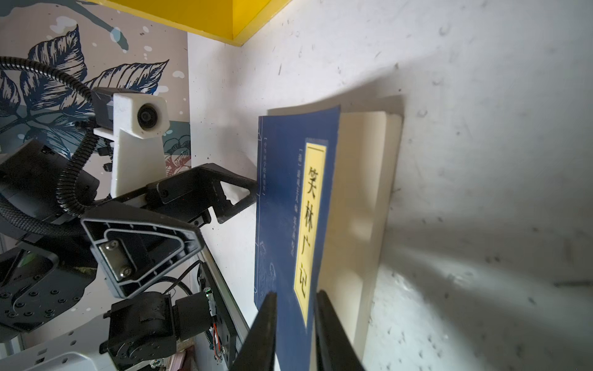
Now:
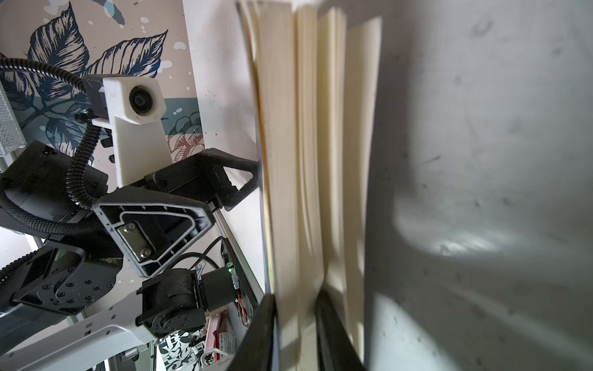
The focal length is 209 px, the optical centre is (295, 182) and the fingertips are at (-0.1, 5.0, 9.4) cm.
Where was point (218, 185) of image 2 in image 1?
[214, 198]
